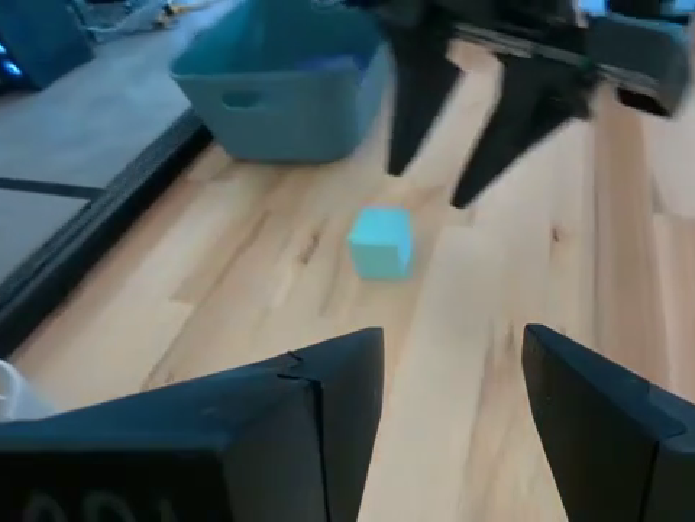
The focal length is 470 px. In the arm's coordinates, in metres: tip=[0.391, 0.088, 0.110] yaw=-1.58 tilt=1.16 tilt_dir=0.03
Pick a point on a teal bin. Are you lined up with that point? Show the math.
Teal bin: pixel (309, 115)
Going straight down, the gripper lands at: (463, 520)
Offset right in the picture ≈ -0.086 m
Offset up in the picture ≈ 0.248 m
Picture right, in the arm's axes = (cos(yaw), sin(yaw)) = (cos(-1.58), sin(-1.58)) = (-0.009, -1.000)
Picture up, in the arm's axes = (-sin(yaw), cos(yaw)) = (1.000, -0.009)
Move = offset right × picture right + offset up × picture up = -0.086 × (-0.009, -1.000) + 0.248 × (1.000, -0.009) = (0.249, 0.084) m
New position = tip + move = (0.391, 0.088) + (0.249, 0.084) = (0.640, 0.172) m
Length of the move = √(0.249² + 0.084²) = 0.263 m
Lined up (within 0.02 m)? 0.263 ≥ 0.02, so no
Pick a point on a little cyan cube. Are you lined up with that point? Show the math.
Little cyan cube: pixel (380, 238)
Going straight down, the gripper lands at: (463, 520)
Offset right in the picture ≈ -0.034 m
Offset up in the picture ≈ 0.135 m
Picture right, in the arm's axes = (cos(yaw), sin(yaw)) = (cos(-1.58), sin(-1.58)) = (-0.009, -1.000)
Picture up, in the arm's axes = (-sin(yaw), cos(yaw)) = (1.000, -0.009)
Move = offset right × picture right + offset up × picture up = -0.034 × (-0.009, -1.000) + 0.135 × (1.000, -0.009) = (0.135, 0.033) m
New position = tip + move = (0.391, 0.088) + (0.135, 0.033) = (0.526, 0.121) m
Length of the move = √(0.135² + 0.033²) = 0.139 m
Lined up (within 0.02 m)? 0.139 ≥ 0.02, so no
